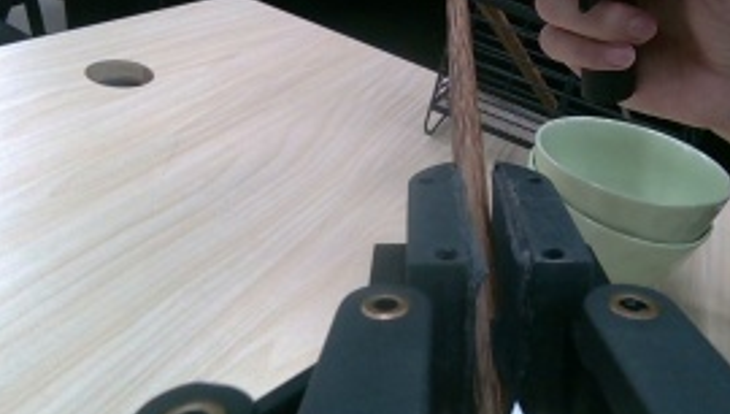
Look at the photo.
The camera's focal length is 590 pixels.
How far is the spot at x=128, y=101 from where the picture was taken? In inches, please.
17.8 in
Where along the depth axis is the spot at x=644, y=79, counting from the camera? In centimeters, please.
25.7 cm
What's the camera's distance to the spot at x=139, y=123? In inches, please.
16.9 in
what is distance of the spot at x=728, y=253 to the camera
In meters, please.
0.450 m
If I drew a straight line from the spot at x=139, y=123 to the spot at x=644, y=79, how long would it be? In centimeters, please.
33.6 cm
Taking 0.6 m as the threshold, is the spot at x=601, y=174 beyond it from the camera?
No
